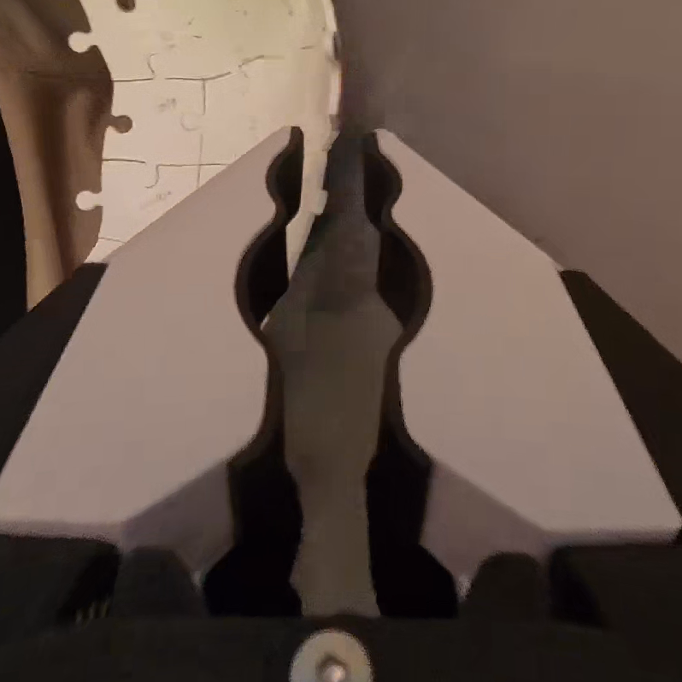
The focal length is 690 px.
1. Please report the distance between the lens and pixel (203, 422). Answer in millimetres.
76 mm
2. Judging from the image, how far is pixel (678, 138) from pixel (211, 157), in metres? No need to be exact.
0.11 m
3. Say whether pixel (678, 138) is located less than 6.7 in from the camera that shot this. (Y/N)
Y
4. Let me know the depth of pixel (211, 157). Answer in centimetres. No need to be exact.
17 cm
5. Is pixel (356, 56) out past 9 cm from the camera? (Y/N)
Y
